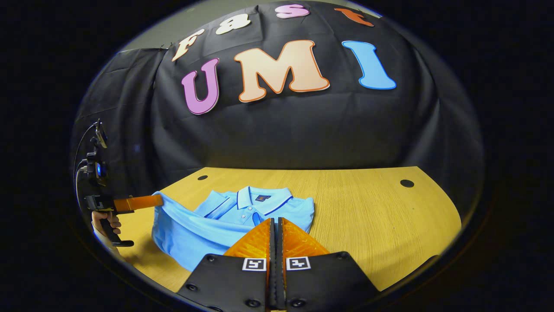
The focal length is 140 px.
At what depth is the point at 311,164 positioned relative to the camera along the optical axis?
22.26 inches

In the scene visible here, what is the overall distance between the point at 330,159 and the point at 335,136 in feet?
0.361

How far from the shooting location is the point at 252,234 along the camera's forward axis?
4.15 inches

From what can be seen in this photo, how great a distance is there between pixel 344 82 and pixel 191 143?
0.822 meters

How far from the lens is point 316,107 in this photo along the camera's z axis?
1.537 ft

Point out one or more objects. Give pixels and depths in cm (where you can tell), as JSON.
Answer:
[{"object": "shirt", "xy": [195, 234]}, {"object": "table", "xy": [368, 216], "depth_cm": 24.8}]

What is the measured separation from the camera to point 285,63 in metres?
0.422

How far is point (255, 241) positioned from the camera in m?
0.094

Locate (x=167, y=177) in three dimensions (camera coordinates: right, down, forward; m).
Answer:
(-0.801, 0.148, 0.766)

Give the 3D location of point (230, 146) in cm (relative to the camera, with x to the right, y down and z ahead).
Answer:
(-21.7, -7.4, 62.7)

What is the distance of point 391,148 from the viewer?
430 mm

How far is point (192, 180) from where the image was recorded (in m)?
0.579

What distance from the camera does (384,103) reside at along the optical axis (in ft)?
1.223

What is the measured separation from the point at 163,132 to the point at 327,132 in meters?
0.973

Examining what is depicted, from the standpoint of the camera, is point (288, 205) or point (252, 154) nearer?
point (288, 205)

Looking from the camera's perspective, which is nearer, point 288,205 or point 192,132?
point 288,205

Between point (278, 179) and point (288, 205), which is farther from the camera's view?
point (278, 179)

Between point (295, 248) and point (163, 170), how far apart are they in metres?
1.060
